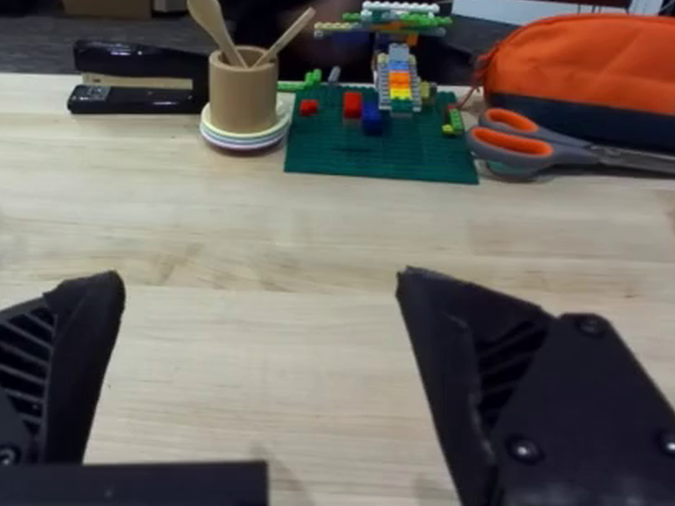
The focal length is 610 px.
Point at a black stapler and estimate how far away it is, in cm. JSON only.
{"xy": [144, 80], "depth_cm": 58.1}
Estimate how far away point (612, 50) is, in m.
0.511
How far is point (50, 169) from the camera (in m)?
0.516
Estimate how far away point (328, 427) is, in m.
0.326
